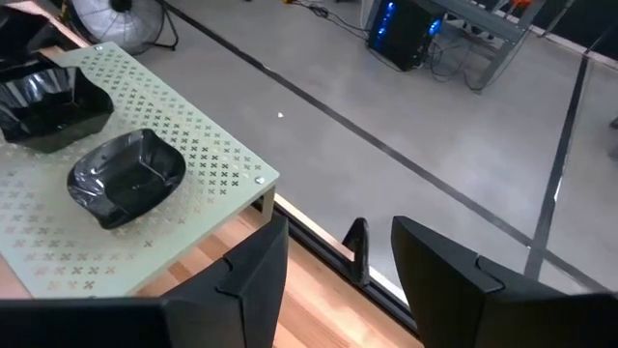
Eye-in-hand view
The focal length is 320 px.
fingertips to the small glossy black square dish at (126, 177) along approach axis ... 6.7 inches.
TCP lateral offset to the small glossy black square dish at (126, 177) ... Left: 7.3 inches.
